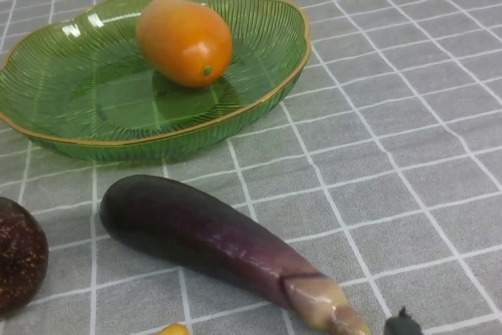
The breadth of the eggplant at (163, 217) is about 3.3 cm.
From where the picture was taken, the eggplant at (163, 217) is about 28.1 cm away.
